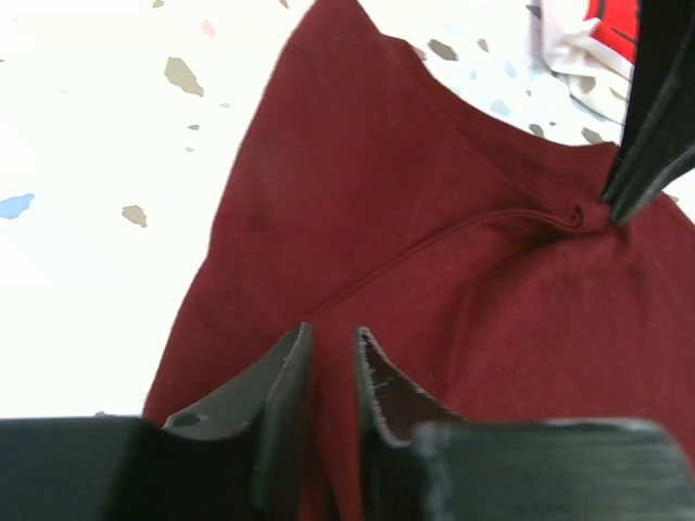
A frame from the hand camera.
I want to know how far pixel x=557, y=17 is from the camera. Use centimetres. The distance from the camera to pixel x=557, y=17 is 28.1 cm.
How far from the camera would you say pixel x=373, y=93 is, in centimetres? In camera coordinates, pixel x=373, y=93 has a depth of 21.7 cm.
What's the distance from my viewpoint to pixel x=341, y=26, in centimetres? Pixel x=341, y=26 is at a depth of 20.7 cm.
